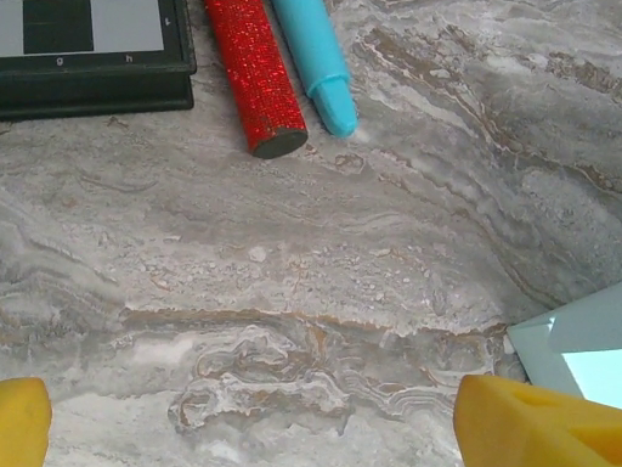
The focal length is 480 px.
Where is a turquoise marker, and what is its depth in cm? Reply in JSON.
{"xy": [312, 41], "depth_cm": 32.4}
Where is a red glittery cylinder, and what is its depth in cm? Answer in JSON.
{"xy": [271, 118], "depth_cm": 29.3}
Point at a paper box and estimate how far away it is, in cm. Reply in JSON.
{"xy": [571, 347], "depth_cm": 23.4}
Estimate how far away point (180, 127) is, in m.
0.322
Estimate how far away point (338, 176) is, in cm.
32.8
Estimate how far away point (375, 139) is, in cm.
34.2
